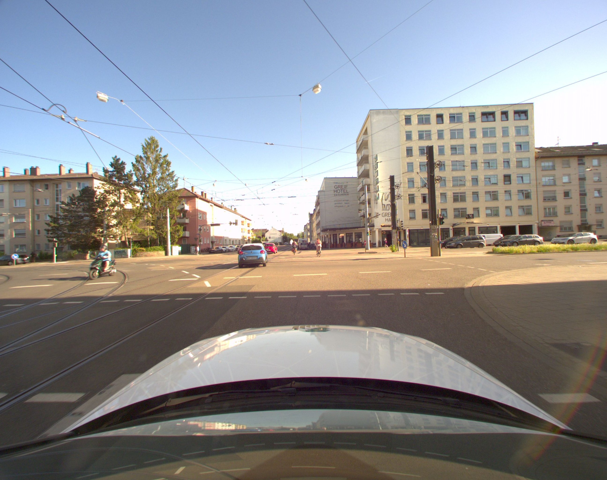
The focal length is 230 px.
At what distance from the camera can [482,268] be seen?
403 inches

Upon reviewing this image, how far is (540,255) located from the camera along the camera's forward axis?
14.6 meters

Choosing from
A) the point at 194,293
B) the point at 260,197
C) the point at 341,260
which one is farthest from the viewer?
the point at 260,197

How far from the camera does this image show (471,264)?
11.6m

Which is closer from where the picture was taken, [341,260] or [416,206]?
[341,260]

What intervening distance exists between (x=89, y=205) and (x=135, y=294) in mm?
43489

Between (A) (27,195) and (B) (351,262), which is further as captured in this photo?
(A) (27,195)

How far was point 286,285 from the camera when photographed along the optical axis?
7592 millimetres

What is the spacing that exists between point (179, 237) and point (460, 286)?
171 ft

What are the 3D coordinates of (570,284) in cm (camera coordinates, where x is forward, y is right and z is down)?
(639, 739, 127)

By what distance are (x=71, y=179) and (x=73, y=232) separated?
31.4 feet

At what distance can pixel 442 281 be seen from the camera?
775 centimetres

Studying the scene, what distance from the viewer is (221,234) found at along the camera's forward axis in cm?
6275

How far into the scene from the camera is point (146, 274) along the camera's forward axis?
1184cm

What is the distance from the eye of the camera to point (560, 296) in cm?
531

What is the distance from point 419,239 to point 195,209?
4487 cm

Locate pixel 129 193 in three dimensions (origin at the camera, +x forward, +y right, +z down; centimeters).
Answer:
(3732, -2932, -738)

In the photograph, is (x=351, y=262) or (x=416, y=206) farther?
(x=416, y=206)

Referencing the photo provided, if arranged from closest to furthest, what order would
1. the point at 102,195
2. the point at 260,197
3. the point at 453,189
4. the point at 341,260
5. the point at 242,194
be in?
the point at 341,260, the point at 260,197, the point at 242,194, the point at 102,195, the point at 453,189

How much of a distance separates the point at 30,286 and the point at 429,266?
56.7ft

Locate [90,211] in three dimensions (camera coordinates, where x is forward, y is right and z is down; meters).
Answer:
(38.24, -36.63, -4.52)

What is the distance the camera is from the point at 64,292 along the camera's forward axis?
309 inches

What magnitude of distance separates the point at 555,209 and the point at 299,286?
56260 millimetres
